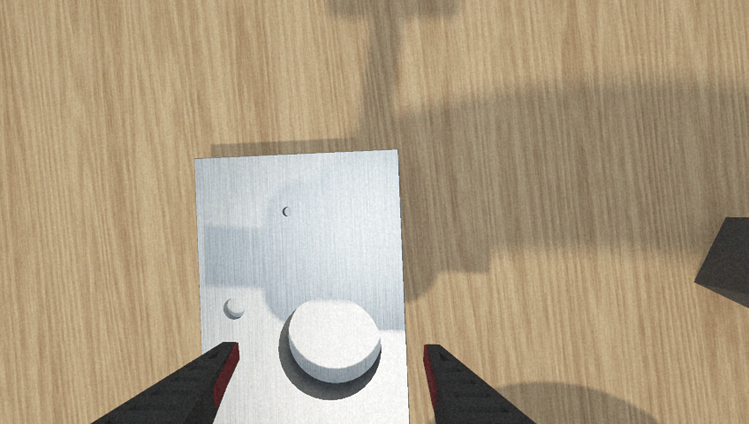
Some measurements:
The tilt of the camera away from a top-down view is 2°.
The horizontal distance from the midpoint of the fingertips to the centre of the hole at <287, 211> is 5.5cm.
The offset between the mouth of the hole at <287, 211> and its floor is 0.4cm.
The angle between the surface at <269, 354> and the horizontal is 0°.
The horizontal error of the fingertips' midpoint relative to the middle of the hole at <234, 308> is 5.0cm.
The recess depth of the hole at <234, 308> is 0.4cm.
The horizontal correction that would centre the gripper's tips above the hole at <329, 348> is 1.5cm.
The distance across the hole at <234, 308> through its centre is 1.0cm.
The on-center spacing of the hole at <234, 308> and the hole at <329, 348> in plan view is 4.7cm.
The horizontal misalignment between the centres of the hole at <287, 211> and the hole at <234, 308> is 5.0cm.
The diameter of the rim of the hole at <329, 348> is 4.7cm.
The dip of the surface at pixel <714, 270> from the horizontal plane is 90°.
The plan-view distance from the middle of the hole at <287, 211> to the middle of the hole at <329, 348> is 6.4cm.
